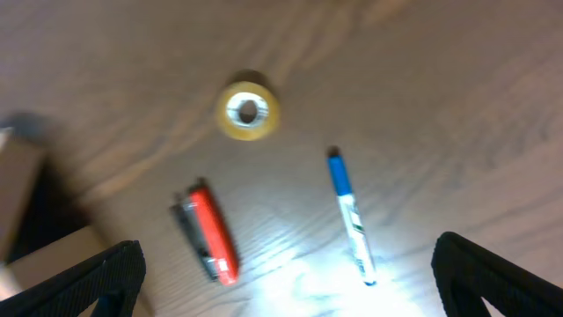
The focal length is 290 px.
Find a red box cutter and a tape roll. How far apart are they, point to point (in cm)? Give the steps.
Red box cutter: at (194, 208), depth ~ 29.0 cm
Tape roll: at (244, 92), depth ~ 26.7 cm
Offset across the image ~ 12.5 cm
Depth offset = 29.0 - 26.7 = 2.3 cm
Straight-line distance = sqrt(offset across the image**2 + depth offset**2) = sqrt(12.5**2 + 2.3**2) = 12.7 cm
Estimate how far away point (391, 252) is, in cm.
29.7
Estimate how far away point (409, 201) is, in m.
0.287
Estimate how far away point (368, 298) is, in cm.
30.8
